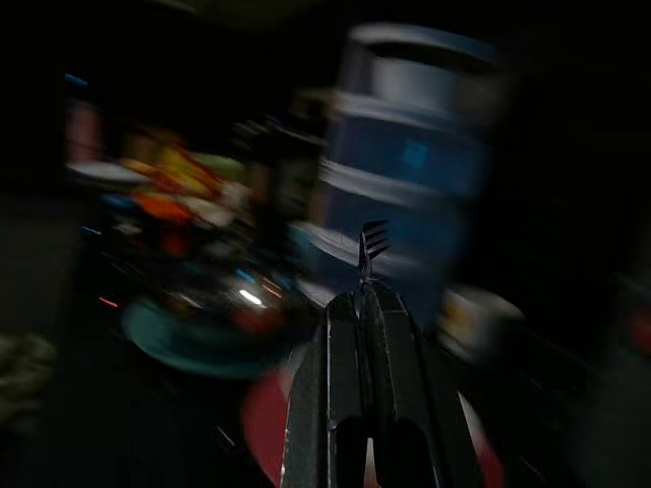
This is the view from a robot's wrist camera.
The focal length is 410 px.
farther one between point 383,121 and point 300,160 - point 300,160
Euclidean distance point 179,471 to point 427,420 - 31.1 centimeters
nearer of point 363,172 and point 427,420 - point 427,420
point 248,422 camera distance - 35.6 centimeters
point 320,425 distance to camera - 6.8 centimeters
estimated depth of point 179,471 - 31.0 centimeters
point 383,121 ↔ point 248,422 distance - 40.9 centimeters
